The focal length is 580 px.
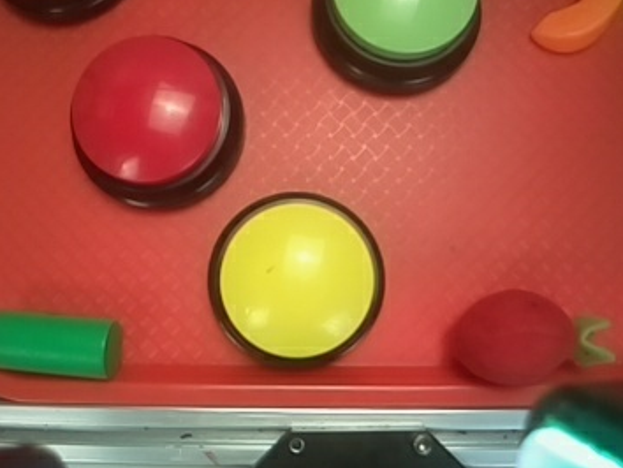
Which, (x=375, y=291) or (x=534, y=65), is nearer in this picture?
(x=375, y=291)

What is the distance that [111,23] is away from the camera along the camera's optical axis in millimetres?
308

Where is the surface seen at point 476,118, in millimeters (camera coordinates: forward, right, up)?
(305, 86, 60)

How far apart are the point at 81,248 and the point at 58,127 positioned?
6.5cm

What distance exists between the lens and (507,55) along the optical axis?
310mm

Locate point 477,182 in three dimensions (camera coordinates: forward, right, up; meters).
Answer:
(0.301, 0.086, 0.027)

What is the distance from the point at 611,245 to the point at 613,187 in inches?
1.21

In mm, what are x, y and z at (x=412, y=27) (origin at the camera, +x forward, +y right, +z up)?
(276, 47, 97)

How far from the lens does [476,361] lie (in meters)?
0.264

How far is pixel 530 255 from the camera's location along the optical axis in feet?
0.974

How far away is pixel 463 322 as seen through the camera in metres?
0.276

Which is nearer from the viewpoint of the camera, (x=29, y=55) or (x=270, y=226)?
(x=270, y=226)

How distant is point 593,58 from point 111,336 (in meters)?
0.287

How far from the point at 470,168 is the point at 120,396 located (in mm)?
208

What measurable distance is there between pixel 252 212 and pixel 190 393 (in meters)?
0.091

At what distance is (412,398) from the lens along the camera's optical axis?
10.77 inches

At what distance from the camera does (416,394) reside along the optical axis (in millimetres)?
274

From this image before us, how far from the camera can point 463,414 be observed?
27.2 cm

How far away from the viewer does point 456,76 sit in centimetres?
30.8

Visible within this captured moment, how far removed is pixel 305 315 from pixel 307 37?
0.488ft
